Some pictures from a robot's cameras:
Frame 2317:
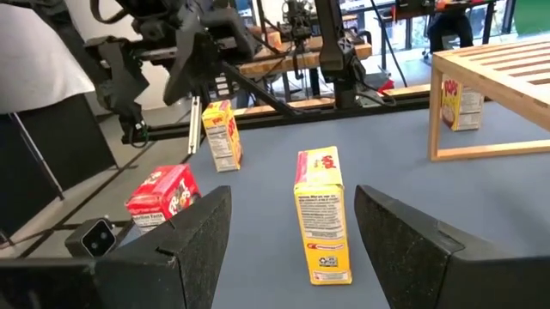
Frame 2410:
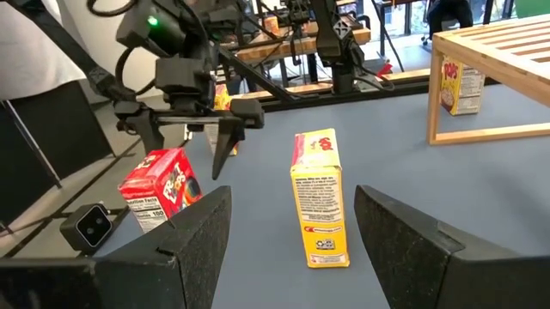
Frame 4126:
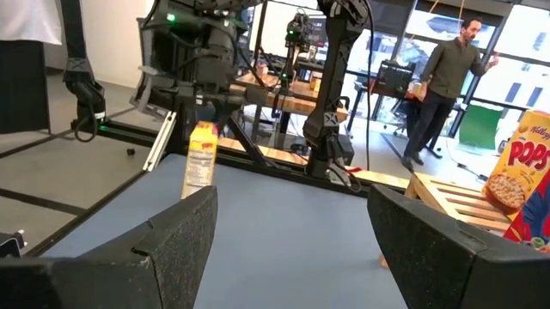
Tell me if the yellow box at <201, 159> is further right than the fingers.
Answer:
No.
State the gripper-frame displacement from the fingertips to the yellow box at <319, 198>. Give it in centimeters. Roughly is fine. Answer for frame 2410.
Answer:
3 centimeters right, then 7 centimeters down, then 12 centimeters forward.
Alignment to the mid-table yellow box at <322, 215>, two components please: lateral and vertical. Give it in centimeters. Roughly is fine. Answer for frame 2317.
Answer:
3 centimeters right, then 8 centimeters down.
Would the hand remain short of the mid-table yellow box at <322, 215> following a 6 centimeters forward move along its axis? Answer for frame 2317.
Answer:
Yes.
